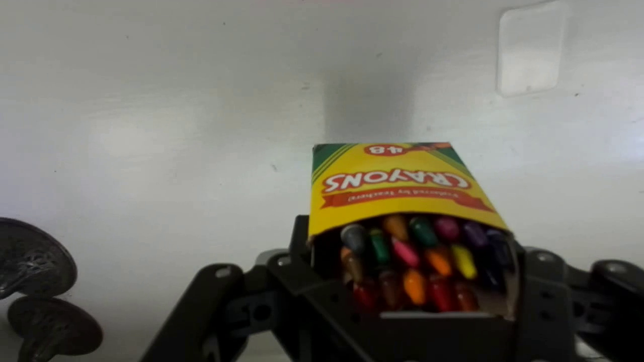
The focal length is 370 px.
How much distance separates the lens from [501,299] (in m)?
0.12

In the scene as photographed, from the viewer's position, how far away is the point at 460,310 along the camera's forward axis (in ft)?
0.38

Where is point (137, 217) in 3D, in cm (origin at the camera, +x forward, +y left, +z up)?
(31.0, 15.6, -2.9)

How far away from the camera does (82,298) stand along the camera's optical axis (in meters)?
0.37

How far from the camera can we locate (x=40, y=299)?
1.181 ft

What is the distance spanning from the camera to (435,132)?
254 millimetres

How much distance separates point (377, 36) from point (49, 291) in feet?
1.22

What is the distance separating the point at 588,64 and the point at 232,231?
10.92 inches

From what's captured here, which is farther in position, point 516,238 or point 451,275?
point 516,238

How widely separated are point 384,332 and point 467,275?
5.5 centimetres

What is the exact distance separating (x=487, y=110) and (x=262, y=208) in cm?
18.0

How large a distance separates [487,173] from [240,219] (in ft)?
0.64

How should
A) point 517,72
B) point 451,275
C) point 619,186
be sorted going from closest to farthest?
point 451,275 → point 517,72 → point 619,186

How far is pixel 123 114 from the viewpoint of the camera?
259mm

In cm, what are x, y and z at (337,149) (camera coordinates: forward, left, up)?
(17.2, -0.6, 1.6)

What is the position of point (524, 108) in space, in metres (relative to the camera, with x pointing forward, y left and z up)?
(0.240, -0.131, 0.048)

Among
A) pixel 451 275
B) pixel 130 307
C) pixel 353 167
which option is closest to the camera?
pixel 451 275

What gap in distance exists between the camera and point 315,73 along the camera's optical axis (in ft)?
0.77

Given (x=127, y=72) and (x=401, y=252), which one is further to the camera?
(x=127, y=72)

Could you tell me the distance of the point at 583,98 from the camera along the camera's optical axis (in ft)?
0.77

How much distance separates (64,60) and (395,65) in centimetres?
21.2

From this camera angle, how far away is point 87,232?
0.32m

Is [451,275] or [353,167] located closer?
[451,275]
